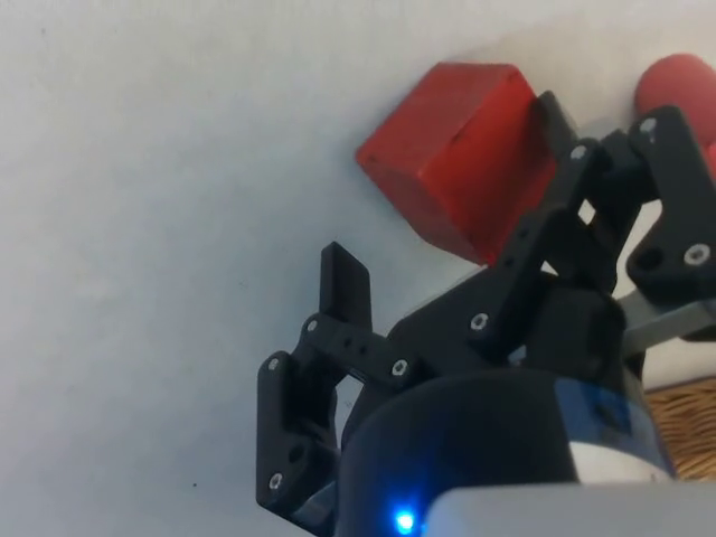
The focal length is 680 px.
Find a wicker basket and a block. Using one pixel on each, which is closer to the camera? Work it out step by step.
Wicker basket: pixel (685, 408), depth ≈ 35.4 cm
Block: pixel (461, 159), depth ≈ 22.2 cm
Depths: 22.2 < 35.4
Answer: block
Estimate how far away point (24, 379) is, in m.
0.353
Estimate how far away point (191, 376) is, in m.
0.355
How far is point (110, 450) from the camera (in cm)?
38.9
